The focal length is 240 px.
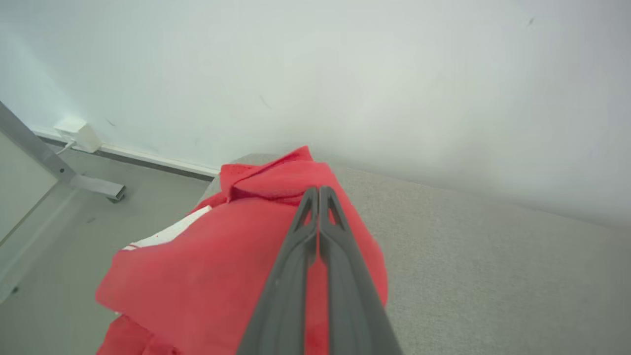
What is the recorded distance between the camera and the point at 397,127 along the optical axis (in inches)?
18.78

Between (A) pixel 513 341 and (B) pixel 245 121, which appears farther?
(B) pixel 245 121

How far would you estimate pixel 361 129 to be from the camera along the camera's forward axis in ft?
1.609

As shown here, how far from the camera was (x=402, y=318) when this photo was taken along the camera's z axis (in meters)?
0.297

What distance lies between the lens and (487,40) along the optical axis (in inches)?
13.79

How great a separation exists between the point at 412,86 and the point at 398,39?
0.083 metres

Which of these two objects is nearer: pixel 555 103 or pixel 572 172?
pixel 555 103

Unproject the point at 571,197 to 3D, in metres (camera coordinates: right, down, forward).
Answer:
(0.636, 0.025, 0.562)

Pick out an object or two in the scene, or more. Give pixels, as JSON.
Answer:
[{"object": "red garment", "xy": [236, 257]}]

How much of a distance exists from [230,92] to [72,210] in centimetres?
62.2

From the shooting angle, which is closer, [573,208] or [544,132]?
[544,132]

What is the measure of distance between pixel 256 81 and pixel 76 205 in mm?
677

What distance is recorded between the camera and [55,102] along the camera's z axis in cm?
55.2

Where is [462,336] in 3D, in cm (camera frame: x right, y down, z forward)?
(18.2, 18.6, 28.7)

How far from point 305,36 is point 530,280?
513mm

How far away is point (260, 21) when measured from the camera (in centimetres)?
36.3

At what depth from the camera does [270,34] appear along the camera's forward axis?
1.233ft

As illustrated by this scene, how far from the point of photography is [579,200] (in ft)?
1.853
